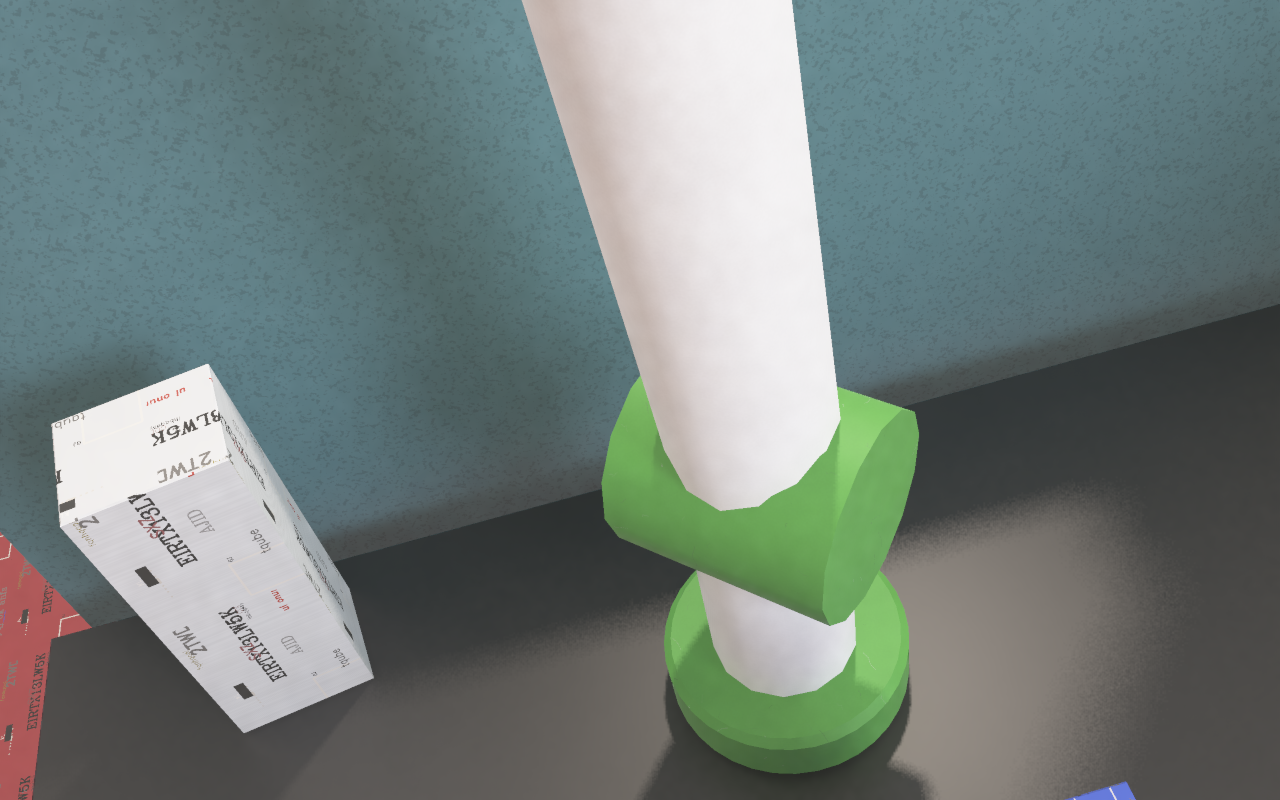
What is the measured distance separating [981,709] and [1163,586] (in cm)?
12.1

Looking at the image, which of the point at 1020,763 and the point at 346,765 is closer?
the point at 1020,763

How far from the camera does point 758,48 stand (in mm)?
327

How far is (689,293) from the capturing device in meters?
0.388

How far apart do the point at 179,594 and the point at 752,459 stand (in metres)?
0.297

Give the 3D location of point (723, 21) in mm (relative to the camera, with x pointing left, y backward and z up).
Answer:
(-21, -313, 95)

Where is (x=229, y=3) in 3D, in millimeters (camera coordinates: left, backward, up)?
(176, -536, 170)

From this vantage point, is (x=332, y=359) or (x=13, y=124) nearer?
(x=13, y=124)

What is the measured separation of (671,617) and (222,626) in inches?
8.82

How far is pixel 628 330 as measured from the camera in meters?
0.439

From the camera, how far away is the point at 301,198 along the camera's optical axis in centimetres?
61.6

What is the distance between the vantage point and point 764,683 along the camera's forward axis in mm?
602

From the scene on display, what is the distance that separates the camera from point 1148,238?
0.768m

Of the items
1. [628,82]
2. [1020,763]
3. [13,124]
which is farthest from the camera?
[1020,763]

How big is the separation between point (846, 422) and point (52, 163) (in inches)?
14.93

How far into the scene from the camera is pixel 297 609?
627mm

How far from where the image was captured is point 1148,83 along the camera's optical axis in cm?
67.8

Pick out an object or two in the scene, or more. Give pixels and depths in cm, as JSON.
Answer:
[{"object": "box", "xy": [209, 547], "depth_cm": 57.4}]
